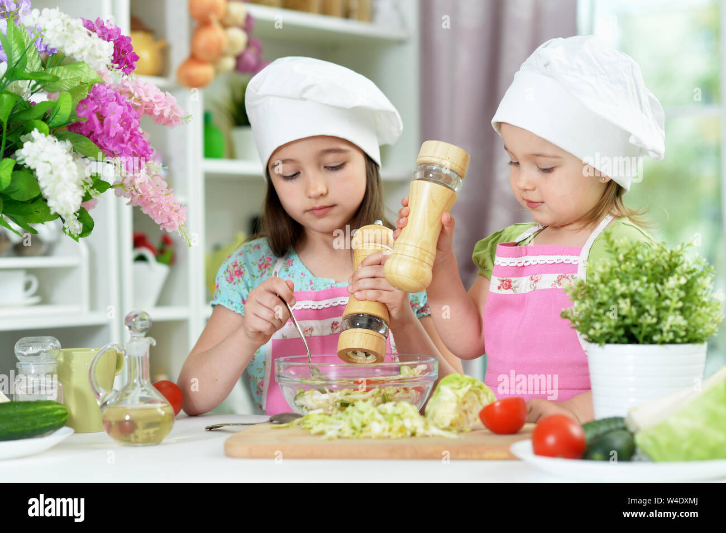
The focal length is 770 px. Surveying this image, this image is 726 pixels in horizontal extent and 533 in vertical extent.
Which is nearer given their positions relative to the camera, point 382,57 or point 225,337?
point 225,337

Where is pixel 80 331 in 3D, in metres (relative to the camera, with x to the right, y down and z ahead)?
(-0.85, 0.19, 2.31)

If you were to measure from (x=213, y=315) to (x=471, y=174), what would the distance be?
141cm

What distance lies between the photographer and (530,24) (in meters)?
2.48

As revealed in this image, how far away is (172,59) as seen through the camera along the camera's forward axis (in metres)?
2.37

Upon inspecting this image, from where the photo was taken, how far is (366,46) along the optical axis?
3.02 m

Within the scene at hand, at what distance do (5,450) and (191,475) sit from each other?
0.72ft

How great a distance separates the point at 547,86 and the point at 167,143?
65.1 inches

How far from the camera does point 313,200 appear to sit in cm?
129

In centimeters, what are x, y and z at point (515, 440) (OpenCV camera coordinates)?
(15, 18, 78)

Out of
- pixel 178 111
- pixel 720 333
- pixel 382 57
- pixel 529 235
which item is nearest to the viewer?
pixel 178 111

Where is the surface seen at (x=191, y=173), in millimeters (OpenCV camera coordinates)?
(-539, -293, 2408)

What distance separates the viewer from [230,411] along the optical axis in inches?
104

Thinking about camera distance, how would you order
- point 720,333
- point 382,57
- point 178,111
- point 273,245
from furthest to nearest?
point 382,57 → point 720,333 → point 273,245 → point 178,111

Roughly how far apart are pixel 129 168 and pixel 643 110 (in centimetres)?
69

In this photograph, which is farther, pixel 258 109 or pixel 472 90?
pixel 472 90

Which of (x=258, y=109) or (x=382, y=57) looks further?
(x=382, y=57)

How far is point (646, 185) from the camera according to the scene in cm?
248

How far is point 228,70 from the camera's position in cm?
247

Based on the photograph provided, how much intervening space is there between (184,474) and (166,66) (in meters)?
1.92

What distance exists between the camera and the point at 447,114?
2674 mm

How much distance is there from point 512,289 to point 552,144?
24 centimetres

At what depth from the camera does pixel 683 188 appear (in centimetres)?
242
